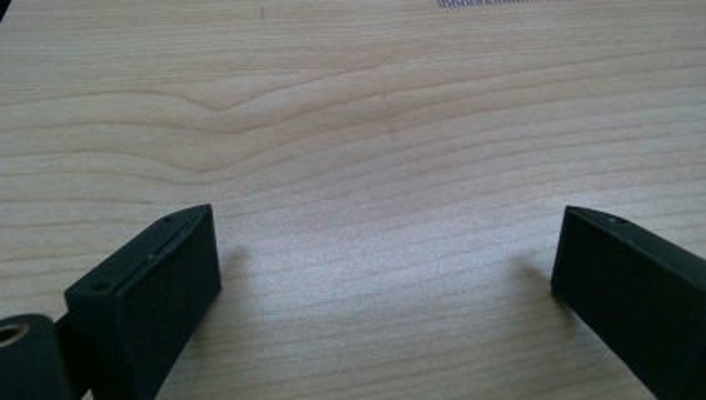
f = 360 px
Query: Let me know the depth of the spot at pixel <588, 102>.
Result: Looks like 12.7 cm.
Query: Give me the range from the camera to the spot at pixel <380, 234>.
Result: Looks like 10.6 cm.
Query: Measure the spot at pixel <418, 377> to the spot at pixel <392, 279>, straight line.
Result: ~2.5 cm
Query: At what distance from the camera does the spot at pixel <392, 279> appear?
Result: Approximately 10.0 cm.
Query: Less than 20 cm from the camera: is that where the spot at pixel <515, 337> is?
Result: yes
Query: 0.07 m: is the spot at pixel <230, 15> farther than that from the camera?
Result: yes
